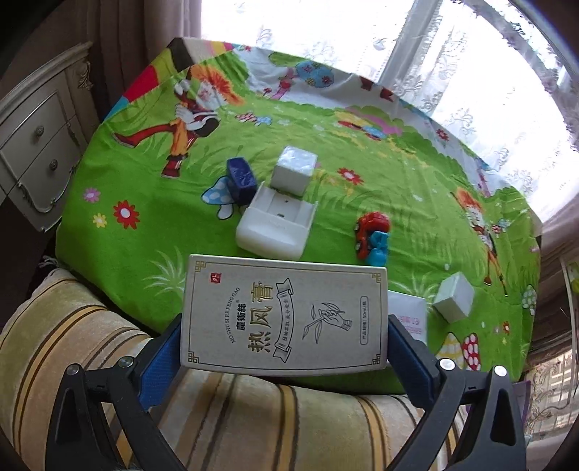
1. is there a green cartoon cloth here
yes
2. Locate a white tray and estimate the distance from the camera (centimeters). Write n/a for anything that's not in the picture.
(277, 228), 20 centimeters
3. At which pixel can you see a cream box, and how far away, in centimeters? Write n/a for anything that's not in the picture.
(286, 319), 9 centimeters
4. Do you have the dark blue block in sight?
yes
